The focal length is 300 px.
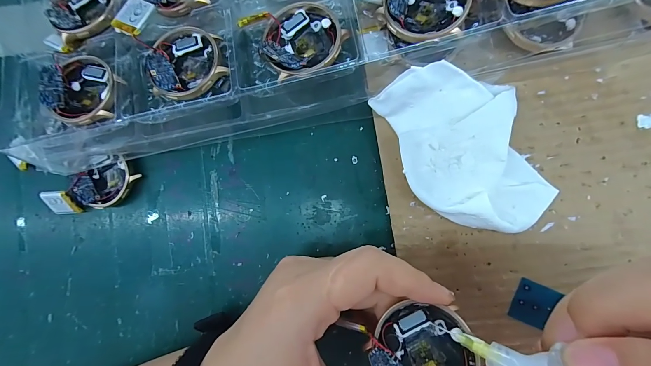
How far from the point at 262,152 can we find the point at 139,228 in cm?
10.5

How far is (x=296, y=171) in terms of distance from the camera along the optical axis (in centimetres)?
20.5

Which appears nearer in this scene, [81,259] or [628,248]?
[628,248]

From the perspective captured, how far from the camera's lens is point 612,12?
16.7 centimetres

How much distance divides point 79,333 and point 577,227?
336mm

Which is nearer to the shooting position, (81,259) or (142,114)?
(142,114)

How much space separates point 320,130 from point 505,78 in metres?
0.116

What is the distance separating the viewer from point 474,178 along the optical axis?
167mm

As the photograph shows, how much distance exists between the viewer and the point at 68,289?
221mm

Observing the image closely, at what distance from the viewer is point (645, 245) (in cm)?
16.3

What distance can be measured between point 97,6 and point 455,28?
23.2cm

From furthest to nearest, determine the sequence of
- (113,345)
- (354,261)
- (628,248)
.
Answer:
(113,345), (628,248), (354,261)

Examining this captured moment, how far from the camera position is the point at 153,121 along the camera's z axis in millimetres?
178

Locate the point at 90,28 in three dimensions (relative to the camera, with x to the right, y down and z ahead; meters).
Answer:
(-0.150, -0.099, 0.191)

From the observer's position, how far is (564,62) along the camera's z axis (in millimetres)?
175

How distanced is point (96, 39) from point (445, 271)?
267 millimetres

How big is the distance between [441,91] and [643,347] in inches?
5.17

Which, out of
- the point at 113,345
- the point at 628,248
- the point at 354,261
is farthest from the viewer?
the point at 113,345

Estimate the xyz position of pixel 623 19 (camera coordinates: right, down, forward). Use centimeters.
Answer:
(16.6, -9.1, 16.6)

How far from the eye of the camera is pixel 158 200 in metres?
0.216

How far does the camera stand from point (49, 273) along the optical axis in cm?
22.5

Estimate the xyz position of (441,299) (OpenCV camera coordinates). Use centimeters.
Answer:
(5.3, 5.3, 13.6)

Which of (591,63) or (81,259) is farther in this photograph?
(81,259)
